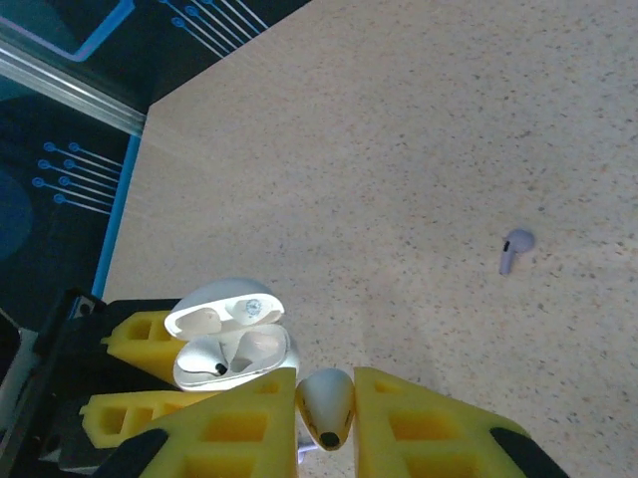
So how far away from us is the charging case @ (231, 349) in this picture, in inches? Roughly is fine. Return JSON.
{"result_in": 6}
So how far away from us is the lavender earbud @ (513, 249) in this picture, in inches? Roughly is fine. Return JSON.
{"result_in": 10}
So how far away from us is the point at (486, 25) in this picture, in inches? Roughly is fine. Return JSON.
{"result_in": 13}
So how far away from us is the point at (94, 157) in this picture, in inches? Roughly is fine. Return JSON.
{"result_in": 32}
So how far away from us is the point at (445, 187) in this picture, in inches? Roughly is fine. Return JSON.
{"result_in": 13}
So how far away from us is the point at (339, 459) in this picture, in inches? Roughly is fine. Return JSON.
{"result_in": 12}
